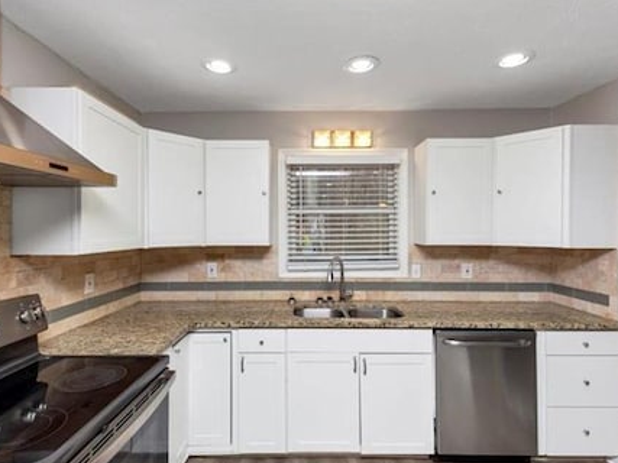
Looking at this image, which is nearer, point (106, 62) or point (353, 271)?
point (106, 62)

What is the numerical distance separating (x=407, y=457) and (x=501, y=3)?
2.60 meters

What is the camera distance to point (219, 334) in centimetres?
272

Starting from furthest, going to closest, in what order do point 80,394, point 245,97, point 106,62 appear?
1. point 245,97
2. point 106,62
3. point 80,394

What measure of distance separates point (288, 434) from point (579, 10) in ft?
8.98

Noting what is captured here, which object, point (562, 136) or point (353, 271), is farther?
point (353, 271)

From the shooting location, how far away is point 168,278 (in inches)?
132

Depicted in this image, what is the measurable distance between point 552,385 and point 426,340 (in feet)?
2.71

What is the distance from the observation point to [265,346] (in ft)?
8.95

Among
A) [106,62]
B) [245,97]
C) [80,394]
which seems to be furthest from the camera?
[245,97]

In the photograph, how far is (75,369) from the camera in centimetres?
178

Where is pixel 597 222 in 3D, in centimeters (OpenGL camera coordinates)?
(180, 6, -269)

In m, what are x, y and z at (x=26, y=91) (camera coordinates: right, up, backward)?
(-1.24, 0.62, -1.86)

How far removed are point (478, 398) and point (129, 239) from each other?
232 cm

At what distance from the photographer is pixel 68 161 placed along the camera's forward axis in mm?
1554

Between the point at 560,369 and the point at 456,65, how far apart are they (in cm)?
197

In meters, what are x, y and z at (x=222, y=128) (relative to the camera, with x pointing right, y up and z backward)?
(-0.69, 0.82, -3.37)

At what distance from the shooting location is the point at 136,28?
198 centimetres

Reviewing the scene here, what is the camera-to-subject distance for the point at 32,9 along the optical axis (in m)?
1.79

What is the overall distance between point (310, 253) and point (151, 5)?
6.89 ft

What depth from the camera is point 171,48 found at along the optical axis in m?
2.20

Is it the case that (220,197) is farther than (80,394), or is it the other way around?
(220,197)

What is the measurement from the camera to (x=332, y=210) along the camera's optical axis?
3422 millimetres
